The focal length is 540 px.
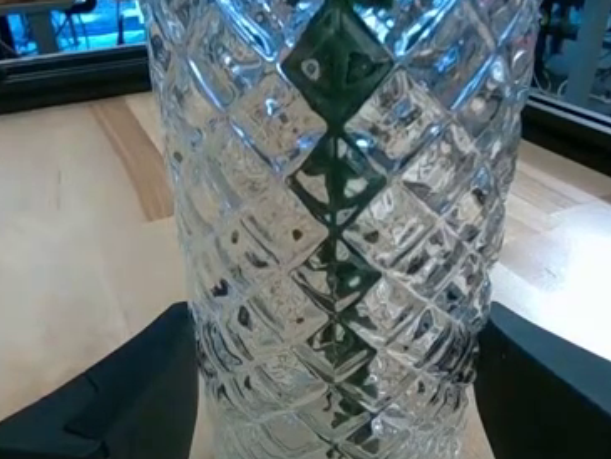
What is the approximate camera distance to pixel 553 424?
3.11 inches

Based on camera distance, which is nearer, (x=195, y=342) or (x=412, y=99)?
(x=412, y=99)

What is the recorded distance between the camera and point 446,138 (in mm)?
69

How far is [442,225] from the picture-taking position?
7.5 cm

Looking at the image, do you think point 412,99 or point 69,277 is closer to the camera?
point 412,99

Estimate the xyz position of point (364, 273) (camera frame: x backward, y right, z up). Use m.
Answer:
(-0.074, 0.008, -0.006)

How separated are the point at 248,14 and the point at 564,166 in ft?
0.836

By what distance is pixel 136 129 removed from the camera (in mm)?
331

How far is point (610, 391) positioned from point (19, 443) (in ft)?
0.233

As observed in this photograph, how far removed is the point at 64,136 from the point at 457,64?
1.013ft

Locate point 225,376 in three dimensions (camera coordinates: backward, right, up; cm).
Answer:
(-9.0, -1.3, -2.4)

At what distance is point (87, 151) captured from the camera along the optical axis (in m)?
0.303

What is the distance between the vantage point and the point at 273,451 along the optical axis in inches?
3.58

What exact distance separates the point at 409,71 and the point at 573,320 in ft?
0.469

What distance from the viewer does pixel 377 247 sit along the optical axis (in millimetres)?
72

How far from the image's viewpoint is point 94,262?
0.208m

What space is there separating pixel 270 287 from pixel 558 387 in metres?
0.043

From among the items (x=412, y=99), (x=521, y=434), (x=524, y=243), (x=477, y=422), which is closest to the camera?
(x=412, y=99)

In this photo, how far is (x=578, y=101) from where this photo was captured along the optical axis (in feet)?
8.467

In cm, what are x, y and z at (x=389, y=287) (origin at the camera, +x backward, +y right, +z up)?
(-7.6, 1.2, -0.8)

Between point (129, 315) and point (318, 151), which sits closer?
point (318, 151)

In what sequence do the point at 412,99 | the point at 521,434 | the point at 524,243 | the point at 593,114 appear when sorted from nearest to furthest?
the point at 412,99
the point at 521,434
the point at 524,243
the point at 593,114

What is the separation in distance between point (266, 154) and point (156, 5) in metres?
0.024
